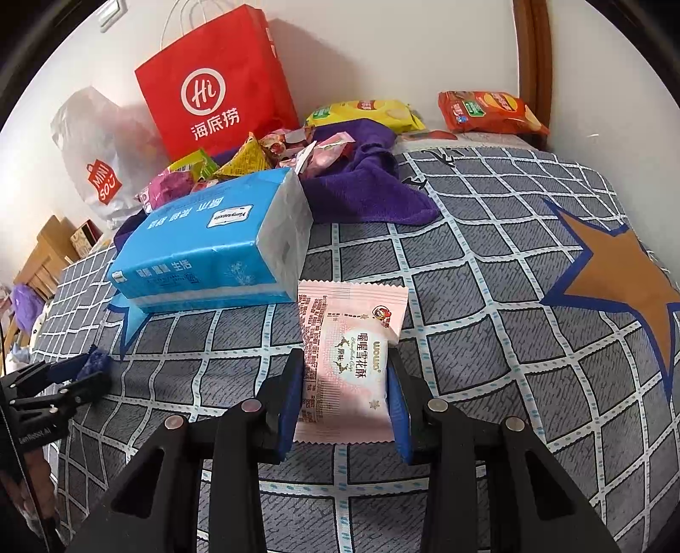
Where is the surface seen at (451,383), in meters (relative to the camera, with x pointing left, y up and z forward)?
(-0.049, -0.043, 0.109)

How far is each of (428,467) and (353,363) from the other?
0.054 meters

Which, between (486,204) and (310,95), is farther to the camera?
(310,95)

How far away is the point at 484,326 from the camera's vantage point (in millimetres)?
121

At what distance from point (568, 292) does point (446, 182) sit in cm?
14.6

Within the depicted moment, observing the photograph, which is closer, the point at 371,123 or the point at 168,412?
the point at 168,412

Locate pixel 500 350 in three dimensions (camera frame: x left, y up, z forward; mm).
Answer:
(-75, -30, 109)

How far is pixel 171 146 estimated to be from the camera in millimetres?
342

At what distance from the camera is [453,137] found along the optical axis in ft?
1.047

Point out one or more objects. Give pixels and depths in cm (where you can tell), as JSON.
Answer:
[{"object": "pink packet", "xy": [348, 353], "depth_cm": 10.7}, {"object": "orange star", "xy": [616, 272]}]

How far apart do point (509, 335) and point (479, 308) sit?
0.076 feet

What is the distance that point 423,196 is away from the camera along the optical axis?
0.188 metres

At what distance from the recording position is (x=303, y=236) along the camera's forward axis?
0.183 metres

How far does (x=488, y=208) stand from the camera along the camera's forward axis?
0.183m

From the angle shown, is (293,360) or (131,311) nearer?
(293,360)

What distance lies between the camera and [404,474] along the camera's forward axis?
8.3 cm

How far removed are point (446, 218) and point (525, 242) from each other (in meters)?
0.062

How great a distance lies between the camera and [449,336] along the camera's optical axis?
0.408 ft
